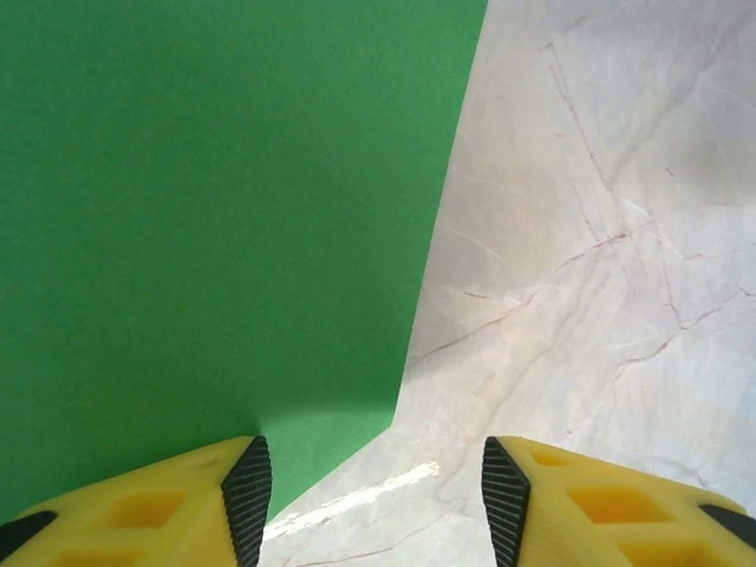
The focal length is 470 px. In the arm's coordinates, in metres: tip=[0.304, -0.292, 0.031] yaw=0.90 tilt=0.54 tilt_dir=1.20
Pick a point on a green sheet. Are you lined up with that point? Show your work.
Green sheet: pixel (225, 168)
Where the gripper would land: (348, 430)
Gap right in the image ~ -0.021 m
Gap up in the image ~ 0.057 m
Image right, in the arm's axes = (cos(yaw), sin(yaw)) = (cos(0.90), sin(0.90)) = (0.622, 0.783)
Image up, in the arm's axes = (-sin(yaw), cos(yaw)) = (-0.783, 0.622)
Move = gap right * image right + gap up * image up = -0.021 * (0.622, 0.783) + 0.057 * (-0.783, 0.622) = (-0.058, 0.019) m
Goal = tip + move = (0.304, -0.292) + (-0.058, 0.019) = (0.246, -0.273) m
Length of the move = sqrt((-0.058)**2 + 0.019**2) = 0.061 m
Lined up (within 0.02 m)? 0.061 >= 0.02, so no
